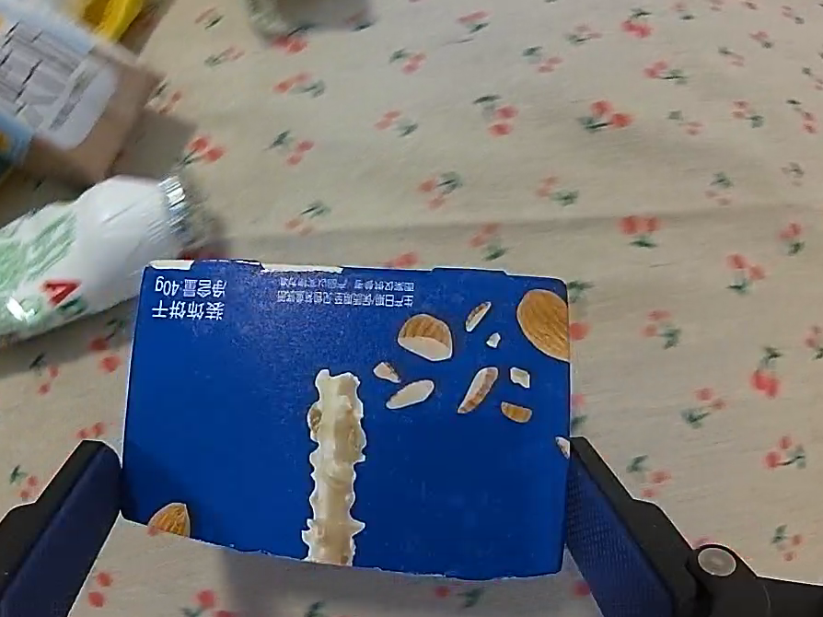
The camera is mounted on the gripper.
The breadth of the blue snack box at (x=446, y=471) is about 0.06 m.
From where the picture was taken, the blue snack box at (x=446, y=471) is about 0.10 m away.
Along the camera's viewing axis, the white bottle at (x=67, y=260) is 0.16 m out.
